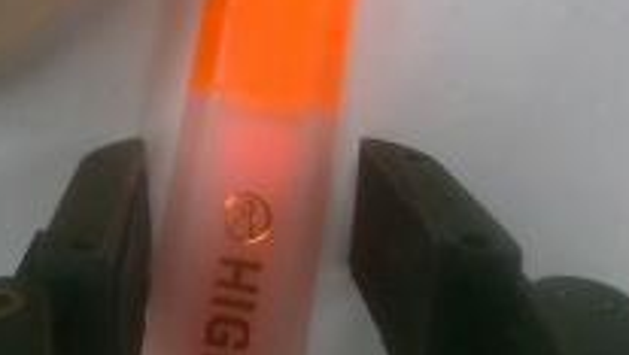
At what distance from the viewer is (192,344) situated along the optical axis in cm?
9.3

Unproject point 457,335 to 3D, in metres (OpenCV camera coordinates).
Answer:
(0.015, 0.017, 0.076)

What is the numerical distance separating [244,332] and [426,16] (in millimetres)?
64

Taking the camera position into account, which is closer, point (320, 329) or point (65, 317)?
point (65, 317)

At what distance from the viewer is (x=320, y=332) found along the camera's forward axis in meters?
0.111

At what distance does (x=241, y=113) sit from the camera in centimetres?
9.8

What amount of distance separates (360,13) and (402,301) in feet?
0.185

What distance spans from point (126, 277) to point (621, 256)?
0.087 metres

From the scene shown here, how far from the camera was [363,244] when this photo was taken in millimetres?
97

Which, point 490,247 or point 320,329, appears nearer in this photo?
point 490,247

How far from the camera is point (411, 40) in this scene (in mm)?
119

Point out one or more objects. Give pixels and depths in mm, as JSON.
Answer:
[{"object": "orange highlighter", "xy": [259, 183], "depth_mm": 97}]

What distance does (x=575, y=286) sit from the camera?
0.076 meters

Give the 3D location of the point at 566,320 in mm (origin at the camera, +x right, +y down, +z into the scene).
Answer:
(24, 14, 70)

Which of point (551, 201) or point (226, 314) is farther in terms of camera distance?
point (551, 201)

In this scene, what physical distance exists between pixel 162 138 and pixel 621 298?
0.068 meters

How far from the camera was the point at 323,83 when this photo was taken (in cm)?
10.3

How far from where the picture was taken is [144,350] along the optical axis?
0.094 m
